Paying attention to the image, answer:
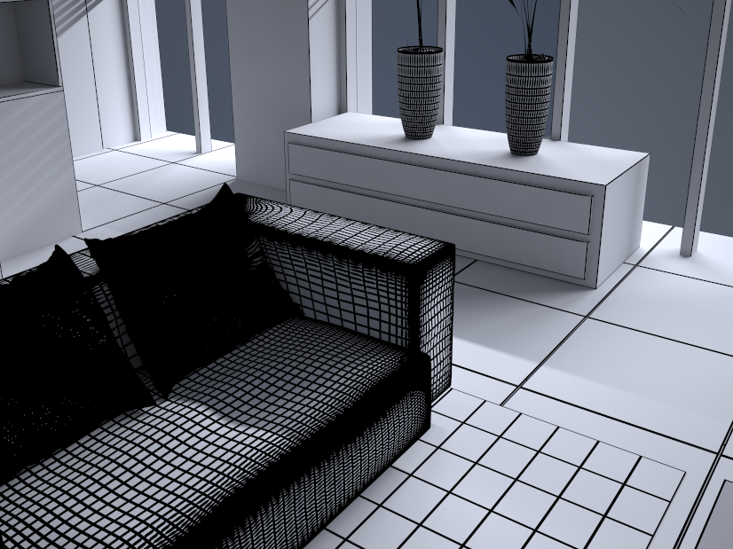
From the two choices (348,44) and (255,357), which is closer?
(255,357)

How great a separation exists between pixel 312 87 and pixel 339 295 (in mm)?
2201

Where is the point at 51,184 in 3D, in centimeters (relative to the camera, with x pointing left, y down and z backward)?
(152, -43, -370)

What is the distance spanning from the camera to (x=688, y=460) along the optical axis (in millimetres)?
2257

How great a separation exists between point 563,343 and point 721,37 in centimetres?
148

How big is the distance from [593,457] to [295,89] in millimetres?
2700

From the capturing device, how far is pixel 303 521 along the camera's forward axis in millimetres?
1804

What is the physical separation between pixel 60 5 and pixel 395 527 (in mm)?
4255

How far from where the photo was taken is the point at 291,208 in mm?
2557

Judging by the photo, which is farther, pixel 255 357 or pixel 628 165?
pixel 628 165

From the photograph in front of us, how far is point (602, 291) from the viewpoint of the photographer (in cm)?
326

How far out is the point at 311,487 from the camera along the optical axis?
5.91ft

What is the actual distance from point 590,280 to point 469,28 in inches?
454

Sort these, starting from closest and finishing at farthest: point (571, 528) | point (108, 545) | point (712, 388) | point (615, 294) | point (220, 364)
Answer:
point (108, 545) < point (571, 528) < point (220, 364) < point (712, 388) < point (615, 294)

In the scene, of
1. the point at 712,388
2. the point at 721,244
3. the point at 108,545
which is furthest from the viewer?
the point at 721,244

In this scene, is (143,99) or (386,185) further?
(143,99)

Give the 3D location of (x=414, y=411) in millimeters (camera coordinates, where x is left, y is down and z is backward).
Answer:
(-128, 361, -2132)

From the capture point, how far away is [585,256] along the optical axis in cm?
323

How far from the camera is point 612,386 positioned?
2606 mm

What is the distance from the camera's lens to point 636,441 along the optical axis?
2340 mm

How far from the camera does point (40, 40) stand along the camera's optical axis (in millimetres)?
3259

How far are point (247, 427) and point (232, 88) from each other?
306 centimetres

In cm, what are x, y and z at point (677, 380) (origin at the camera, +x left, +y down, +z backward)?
(-102, 34, -264)
